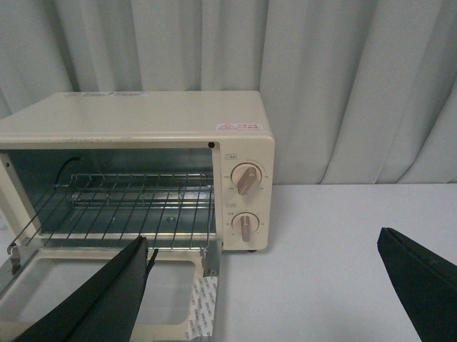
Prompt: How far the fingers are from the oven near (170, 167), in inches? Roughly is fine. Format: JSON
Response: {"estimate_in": 17}

